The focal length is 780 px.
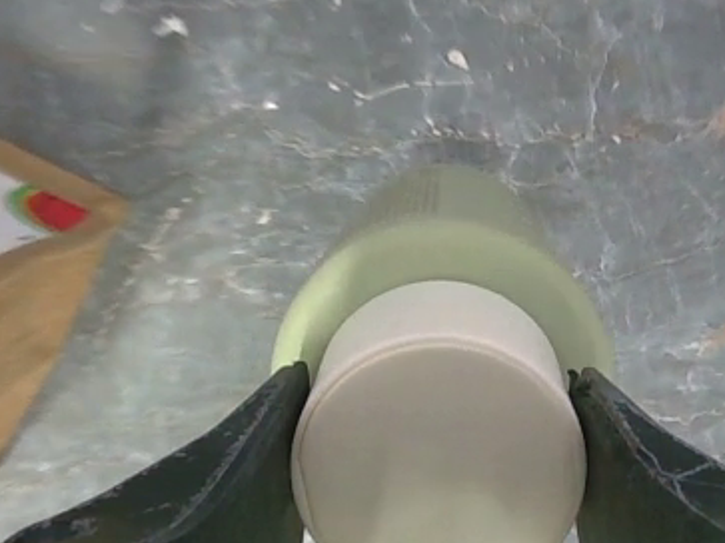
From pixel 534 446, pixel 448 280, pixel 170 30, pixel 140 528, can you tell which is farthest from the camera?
pixel 170 30

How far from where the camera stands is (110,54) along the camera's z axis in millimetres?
316

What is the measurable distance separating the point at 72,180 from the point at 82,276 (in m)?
0.038

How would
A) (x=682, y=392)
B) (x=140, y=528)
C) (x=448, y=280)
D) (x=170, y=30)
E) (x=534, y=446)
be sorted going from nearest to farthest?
(x=140, y=528) → (x=534, y=446) → (x=448, y=280) → (x=170, y=30) → (x=682, y=392)

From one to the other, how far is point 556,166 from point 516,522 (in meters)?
0.228

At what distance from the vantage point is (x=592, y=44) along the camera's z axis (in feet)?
1.032

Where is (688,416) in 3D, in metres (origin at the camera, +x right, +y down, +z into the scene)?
(0.156, 0.069, 0.357)

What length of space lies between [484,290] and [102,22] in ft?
0.764

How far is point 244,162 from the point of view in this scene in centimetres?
32.6

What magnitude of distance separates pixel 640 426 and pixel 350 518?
0.159 feet

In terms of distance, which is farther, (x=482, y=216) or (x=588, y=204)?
(x=588, y=204)

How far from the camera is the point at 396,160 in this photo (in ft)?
1.069

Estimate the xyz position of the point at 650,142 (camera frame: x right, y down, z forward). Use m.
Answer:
(0.123, -0.055, 0.325)

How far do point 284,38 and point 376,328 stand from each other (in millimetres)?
214

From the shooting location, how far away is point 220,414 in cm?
35.5

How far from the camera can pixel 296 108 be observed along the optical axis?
0.321 meters

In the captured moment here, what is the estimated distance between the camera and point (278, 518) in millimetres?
116

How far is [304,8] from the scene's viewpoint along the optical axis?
311 millimetres

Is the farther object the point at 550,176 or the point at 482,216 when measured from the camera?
the point at 550,176

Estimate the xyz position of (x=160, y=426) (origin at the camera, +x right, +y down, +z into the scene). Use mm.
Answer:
(-89, 69, 355)

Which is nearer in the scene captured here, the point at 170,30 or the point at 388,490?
the point at 388,490

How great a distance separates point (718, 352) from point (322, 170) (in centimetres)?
20.0

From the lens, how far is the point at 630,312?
34.4 cm
